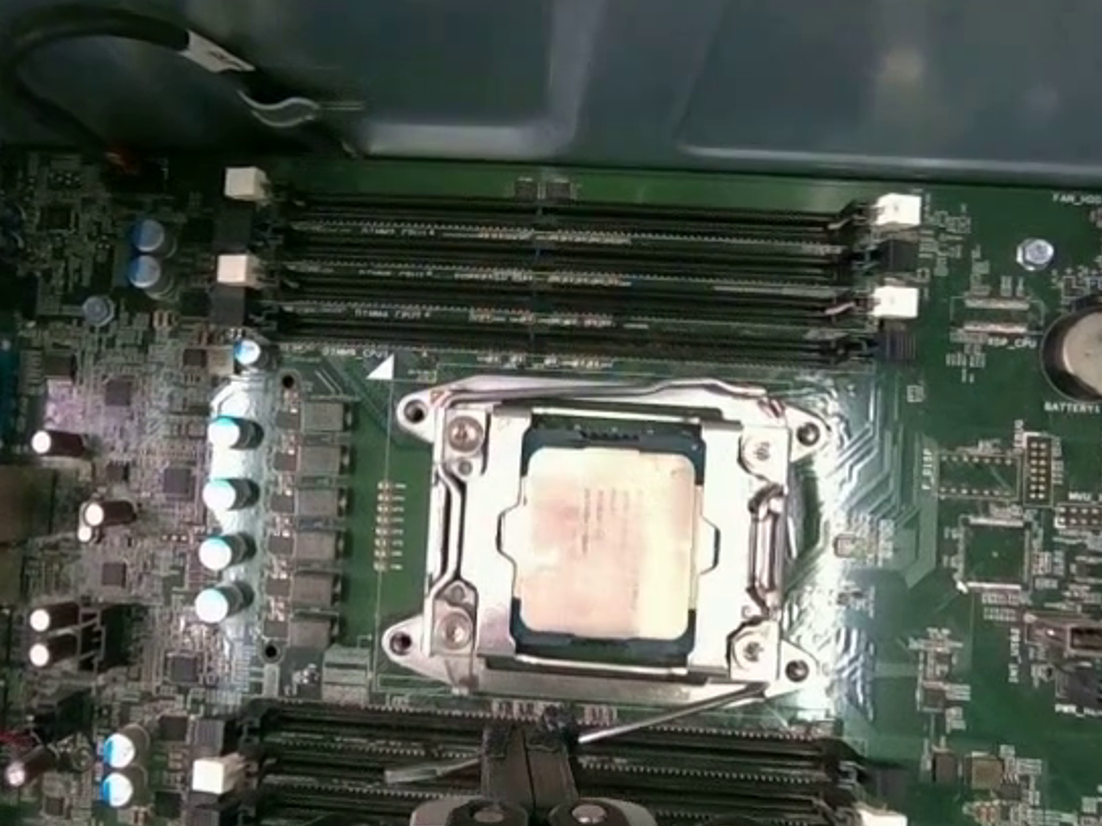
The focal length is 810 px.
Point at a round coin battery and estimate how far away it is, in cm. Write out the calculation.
Pixel: (1090, 346)
Edges: (1082, 299), (1082, 398)
Apparent size = 398 - 299 = 99 px
Physical size ≈ 2.4 cm
Distance = focal length × physical size / apparent size = 810 × 2.4 / 99 = 19.6 cm
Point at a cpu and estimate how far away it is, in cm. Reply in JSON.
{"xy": [603, 536], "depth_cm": 18.8}
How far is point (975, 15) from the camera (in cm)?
13.3
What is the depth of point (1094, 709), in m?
0.19
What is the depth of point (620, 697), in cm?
19.3
